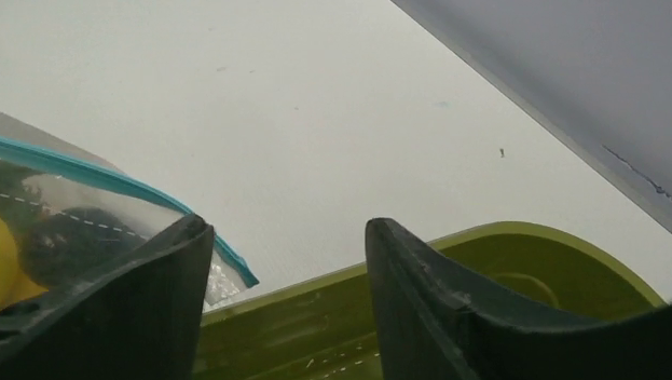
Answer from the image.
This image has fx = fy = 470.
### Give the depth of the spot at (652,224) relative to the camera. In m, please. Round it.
Around 0.49 m

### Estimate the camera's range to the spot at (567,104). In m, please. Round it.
Around 0.55 m

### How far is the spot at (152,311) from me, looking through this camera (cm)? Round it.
Around 9 cm

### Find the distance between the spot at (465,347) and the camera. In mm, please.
Around 68 mm

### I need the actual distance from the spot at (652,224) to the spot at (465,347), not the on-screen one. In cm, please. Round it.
Around 51 cm

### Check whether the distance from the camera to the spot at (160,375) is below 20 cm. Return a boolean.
True

